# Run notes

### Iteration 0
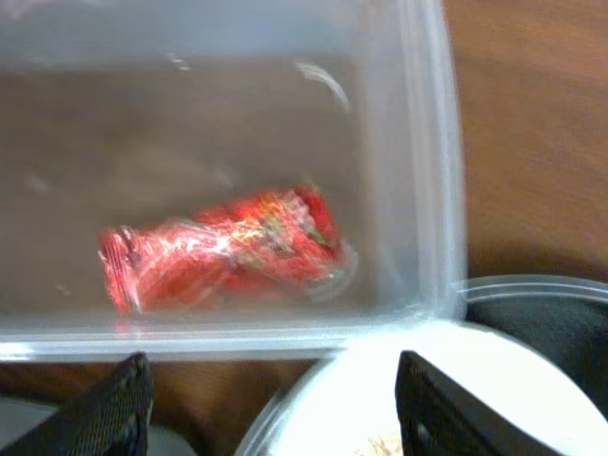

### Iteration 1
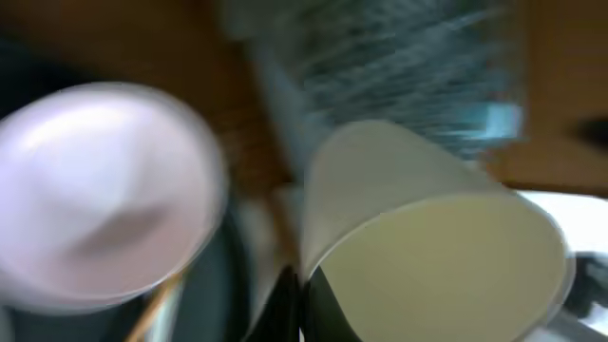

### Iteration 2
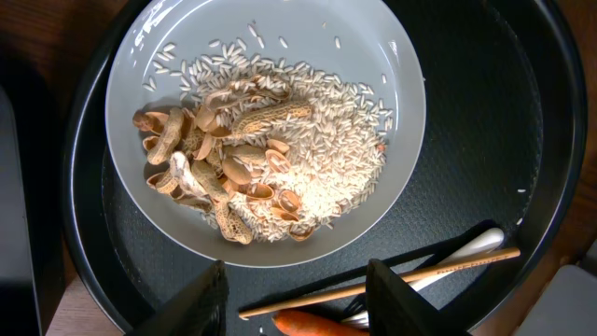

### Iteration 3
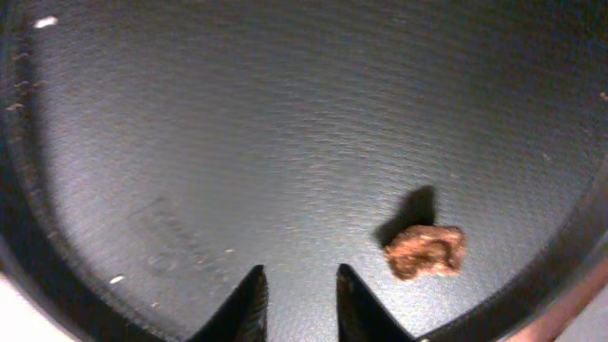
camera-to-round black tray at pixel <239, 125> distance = 154 mm.
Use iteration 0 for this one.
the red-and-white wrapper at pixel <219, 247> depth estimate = 234 mm.
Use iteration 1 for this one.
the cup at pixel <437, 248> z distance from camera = 133 mm.
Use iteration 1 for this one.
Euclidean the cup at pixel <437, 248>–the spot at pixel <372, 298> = 36 mm.
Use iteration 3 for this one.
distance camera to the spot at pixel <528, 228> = 210 mm.
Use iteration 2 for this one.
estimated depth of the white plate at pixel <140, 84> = 168 mm.
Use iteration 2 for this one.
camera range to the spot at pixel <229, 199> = 191 mm.
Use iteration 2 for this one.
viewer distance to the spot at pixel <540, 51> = 200 mm.
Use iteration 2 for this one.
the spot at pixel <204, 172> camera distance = 172 mm.
